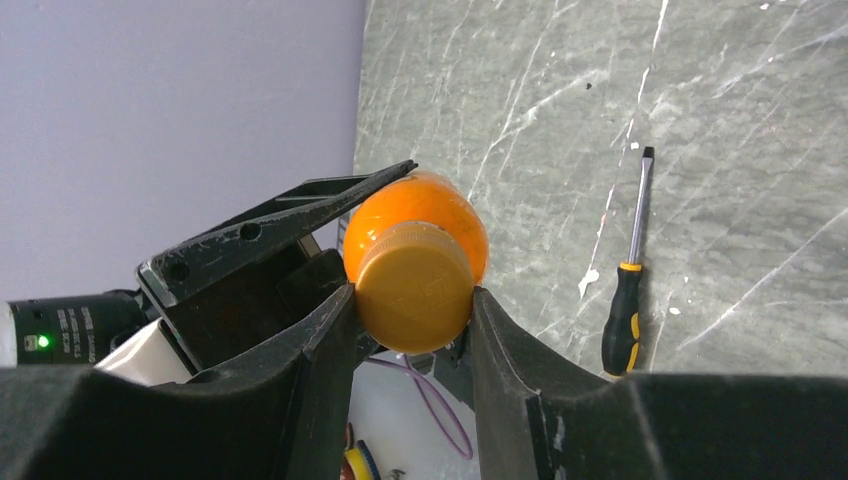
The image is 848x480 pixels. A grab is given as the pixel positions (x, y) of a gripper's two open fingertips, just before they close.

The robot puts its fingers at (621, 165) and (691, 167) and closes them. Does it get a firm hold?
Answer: No

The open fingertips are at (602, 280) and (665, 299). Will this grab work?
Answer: Yes

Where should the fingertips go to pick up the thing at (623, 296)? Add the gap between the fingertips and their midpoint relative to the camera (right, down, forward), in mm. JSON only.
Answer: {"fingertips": [[614, 256], [657, 265]], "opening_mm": 39, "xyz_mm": [176, 20, 375]}

